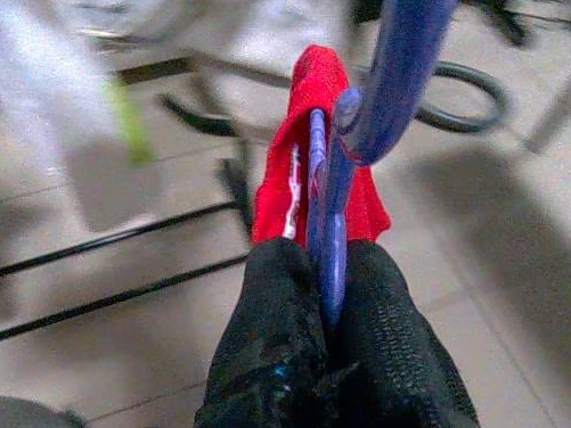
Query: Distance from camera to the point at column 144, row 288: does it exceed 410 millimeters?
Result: Yes.
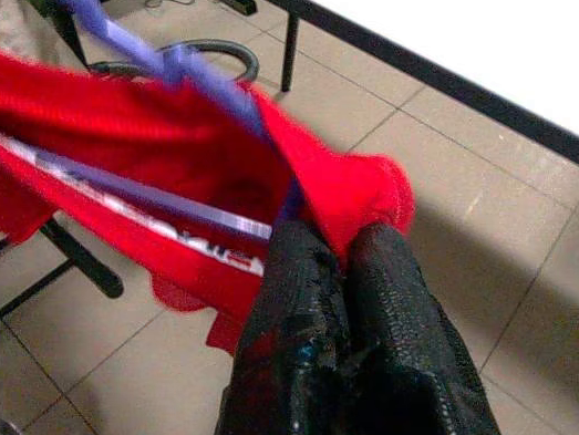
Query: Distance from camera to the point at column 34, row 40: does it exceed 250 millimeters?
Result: Yes.
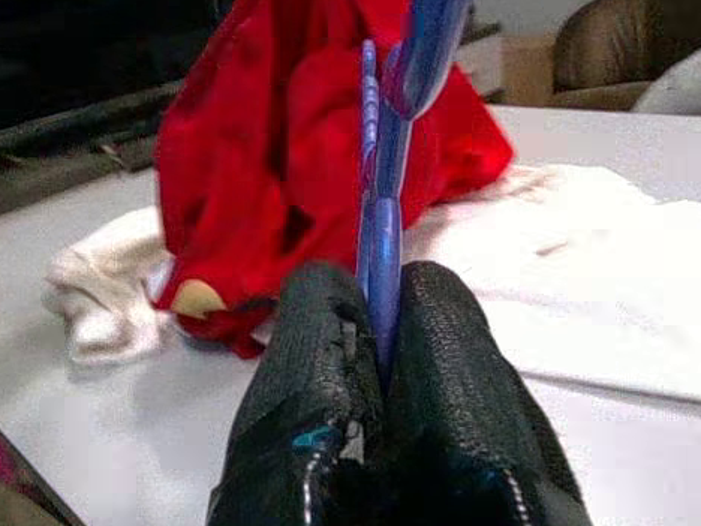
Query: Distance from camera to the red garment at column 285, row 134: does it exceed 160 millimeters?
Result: Yes.
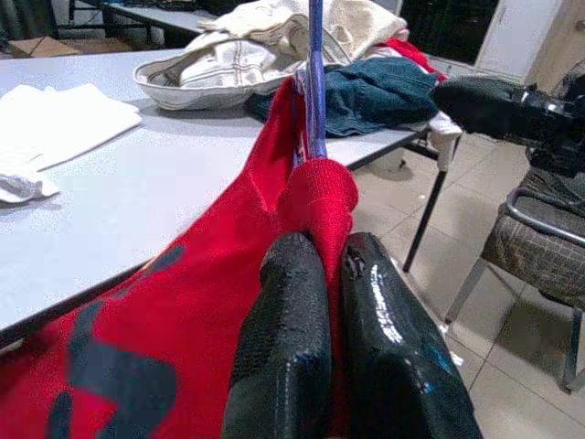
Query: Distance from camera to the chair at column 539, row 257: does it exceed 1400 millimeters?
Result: No.
